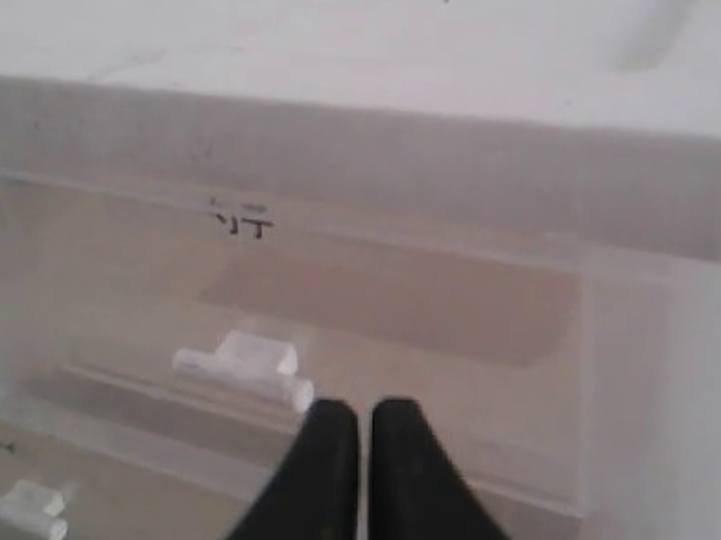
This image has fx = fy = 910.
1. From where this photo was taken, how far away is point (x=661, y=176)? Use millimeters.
About 114 mm.
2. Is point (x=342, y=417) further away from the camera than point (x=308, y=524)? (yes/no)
Yes.
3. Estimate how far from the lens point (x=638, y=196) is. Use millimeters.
About 117 mm.
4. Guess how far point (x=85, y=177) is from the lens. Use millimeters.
About 163 mm.
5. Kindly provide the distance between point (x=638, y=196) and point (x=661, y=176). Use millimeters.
About 4 mm.
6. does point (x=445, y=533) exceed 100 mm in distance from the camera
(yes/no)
No.
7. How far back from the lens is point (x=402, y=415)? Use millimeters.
About 111 mm.
